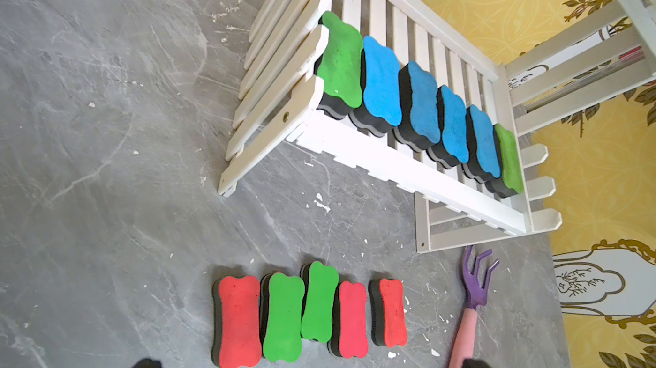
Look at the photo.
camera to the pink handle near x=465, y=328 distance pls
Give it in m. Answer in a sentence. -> In camera coordinates, the pink handle near x=465, y=328 has a depth of 0.433 m.
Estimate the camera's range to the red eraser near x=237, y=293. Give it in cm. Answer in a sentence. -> The red eraser near x=237, y=293 lies at roughly 27.3 cm from the camera.
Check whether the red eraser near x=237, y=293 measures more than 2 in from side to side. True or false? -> false
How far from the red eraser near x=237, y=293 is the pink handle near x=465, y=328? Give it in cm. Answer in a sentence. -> The straight-line distance between the pink handle near x=465, y=328 and the red eraser near x=237, y=293 is 33.5 cm.
